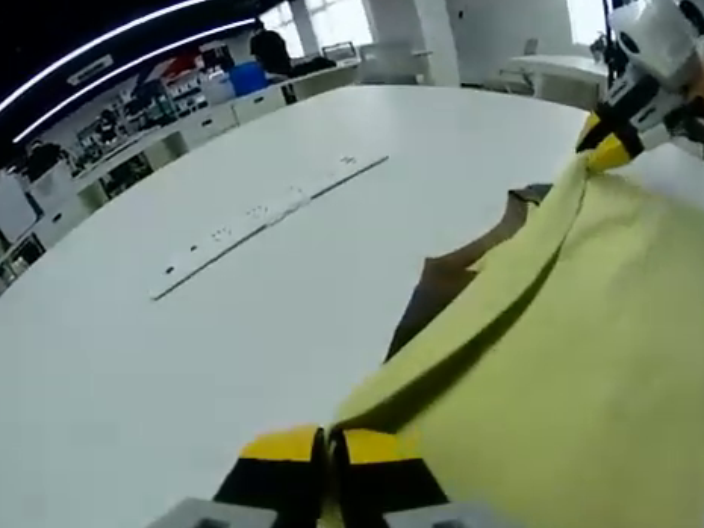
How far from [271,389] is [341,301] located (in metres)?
0.066

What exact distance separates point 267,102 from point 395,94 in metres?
1.698

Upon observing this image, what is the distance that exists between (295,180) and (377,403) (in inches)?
11.22

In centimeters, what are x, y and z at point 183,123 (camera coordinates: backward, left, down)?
(-174.8, 107.5, -95.9)

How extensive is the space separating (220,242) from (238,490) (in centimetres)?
24.5

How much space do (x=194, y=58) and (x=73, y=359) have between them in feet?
22.348

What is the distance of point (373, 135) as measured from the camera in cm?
43.2

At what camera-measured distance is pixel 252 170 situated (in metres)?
0.424

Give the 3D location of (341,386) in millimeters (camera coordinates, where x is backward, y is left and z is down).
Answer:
(-142, 4, 57)

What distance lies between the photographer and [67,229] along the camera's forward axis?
131.8 centimetres

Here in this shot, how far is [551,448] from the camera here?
9.1 centimetres

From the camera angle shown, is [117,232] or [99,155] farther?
[99,155]

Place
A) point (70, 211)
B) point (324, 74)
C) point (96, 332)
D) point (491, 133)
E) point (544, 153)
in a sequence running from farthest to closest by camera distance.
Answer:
point (324, 74)
point (70, 211)
point (491, 133)
point (544, 153)
point (96, 332)

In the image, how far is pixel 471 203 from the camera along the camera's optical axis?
0.244 metres

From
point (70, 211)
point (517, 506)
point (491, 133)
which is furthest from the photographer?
point (70, 211)

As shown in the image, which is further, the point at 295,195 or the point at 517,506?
the point at 295,195

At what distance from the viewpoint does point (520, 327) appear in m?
0.141

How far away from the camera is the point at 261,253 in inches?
9.79

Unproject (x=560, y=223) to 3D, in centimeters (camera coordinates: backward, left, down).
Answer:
(-19.1, -14.9, -3.2)

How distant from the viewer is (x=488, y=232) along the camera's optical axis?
20.8 centimetres

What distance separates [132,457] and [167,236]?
264mm

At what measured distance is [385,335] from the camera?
162 mm

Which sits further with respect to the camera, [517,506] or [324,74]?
[324,74]
